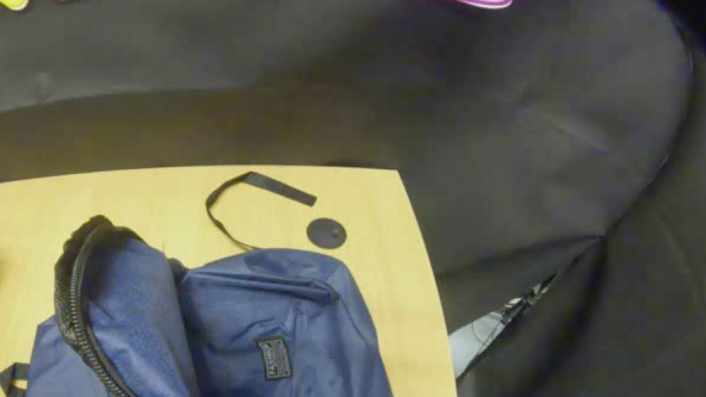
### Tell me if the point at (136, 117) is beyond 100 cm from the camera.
no

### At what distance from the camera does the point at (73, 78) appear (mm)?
Estimated at 427 mm.

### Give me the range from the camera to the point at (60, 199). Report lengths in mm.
Approximately 532 mm.

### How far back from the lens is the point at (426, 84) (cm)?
I'd estimate 53.1 cm.

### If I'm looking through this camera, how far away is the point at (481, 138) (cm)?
I'd estimate 60.2 cm.

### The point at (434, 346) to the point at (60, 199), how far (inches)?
I get 24.8 in.

